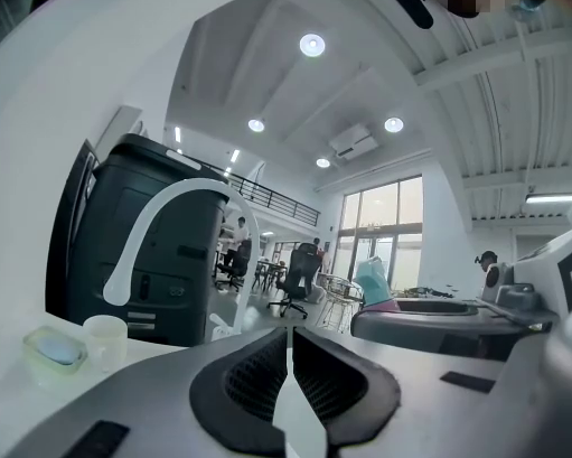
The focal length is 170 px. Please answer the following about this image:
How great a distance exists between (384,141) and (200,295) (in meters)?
6.196

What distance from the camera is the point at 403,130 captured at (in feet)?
13.157

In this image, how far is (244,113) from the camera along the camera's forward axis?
15.484 feet

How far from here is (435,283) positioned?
314.6cm

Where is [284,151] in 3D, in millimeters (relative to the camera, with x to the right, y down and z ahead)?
(-45, -2855, 6010)

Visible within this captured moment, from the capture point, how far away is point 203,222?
25.06 inches

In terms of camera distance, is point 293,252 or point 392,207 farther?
point 392,207

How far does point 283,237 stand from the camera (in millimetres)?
6280

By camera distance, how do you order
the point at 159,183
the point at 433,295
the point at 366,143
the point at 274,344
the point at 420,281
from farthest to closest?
the point at 366,143 > the point at 420,281 > the point at 433,295 > the point at 159,183 > the point at 274,344

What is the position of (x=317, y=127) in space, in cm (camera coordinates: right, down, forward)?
(98.9, -329.3, 502.3)

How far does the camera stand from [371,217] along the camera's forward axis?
5.772 metres

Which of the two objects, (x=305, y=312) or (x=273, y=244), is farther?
(x=273, y=244)

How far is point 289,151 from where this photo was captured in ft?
19.814

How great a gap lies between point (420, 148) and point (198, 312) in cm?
620.6

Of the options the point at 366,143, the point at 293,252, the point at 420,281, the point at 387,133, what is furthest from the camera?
the point at 366,143

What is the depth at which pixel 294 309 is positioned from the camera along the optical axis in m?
2.676

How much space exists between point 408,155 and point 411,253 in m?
2.962

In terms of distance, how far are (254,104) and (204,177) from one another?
17.654ft

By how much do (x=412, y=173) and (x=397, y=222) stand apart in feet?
5.473

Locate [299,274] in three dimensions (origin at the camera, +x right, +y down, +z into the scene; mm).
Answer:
(193, 660, 2362)

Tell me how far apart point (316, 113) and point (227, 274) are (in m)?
5.013

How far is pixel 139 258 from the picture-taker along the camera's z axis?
17.75 inches

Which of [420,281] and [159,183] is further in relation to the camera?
[420,281]
